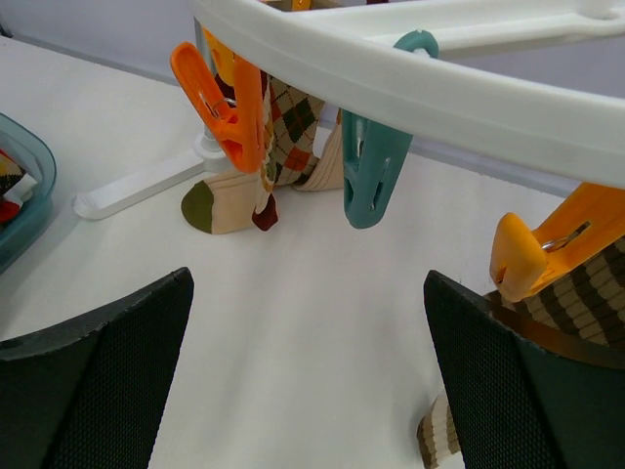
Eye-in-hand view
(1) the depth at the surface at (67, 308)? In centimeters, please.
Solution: 39.2 cm.
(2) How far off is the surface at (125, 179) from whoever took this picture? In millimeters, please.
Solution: 464 mm.
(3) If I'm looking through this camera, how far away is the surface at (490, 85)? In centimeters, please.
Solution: 7.5 cm.
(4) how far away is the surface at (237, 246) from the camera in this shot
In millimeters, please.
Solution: 456 mm.
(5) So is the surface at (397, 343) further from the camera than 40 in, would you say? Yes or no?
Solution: No.
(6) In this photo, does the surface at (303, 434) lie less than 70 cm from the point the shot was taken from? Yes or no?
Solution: Yes.
